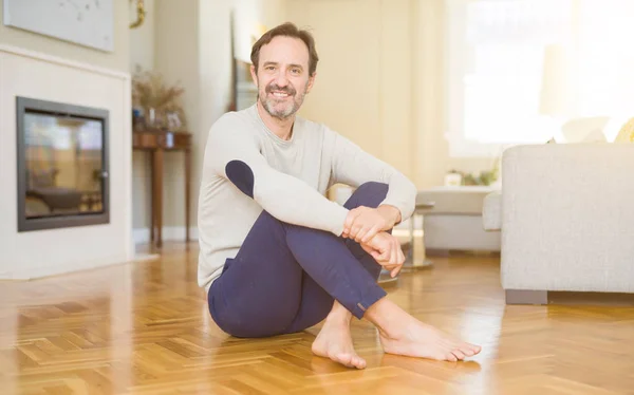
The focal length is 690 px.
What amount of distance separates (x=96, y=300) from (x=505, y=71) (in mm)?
5217

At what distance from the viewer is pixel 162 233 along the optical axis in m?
5.91

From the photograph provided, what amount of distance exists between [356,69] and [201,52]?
85.1 inches

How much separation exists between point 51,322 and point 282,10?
5.90 metres

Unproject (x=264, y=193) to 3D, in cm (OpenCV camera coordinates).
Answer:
(-13, -1, 169)

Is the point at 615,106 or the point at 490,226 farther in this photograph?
the point at 615,106

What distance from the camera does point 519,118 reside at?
6898mm

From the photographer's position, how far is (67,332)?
2256 mm

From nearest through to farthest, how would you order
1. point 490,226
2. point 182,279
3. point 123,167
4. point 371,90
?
1. point 490,226
2. point 182,279
3. point 123,167
4. point 371,90

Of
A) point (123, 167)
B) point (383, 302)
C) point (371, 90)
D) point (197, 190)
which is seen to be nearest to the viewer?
point (383, 302)

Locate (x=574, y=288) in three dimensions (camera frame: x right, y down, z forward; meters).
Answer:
(1.01, 0.36, 2.70)

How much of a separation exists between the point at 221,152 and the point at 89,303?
4.34 feet

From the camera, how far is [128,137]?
457cm

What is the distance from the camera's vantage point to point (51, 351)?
198 cm

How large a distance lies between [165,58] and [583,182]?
4272 mm

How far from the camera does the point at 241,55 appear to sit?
263 inches

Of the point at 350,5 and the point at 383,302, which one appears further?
the point at 350,5

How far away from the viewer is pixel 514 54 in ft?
22.7

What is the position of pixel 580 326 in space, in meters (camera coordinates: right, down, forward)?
(0.87, 0.43, 2.28)

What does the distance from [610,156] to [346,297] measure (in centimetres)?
150

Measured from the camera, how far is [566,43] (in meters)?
6.77

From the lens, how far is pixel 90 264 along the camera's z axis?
13.4 feet
